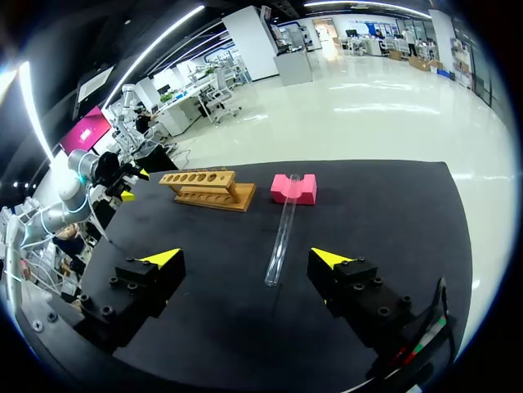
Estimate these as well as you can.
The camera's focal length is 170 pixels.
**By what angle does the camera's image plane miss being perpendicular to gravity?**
44 degrees

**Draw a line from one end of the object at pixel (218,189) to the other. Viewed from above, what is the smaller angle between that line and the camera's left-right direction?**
15 degrees

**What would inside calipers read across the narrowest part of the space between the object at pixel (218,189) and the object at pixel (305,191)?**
5.5 cm

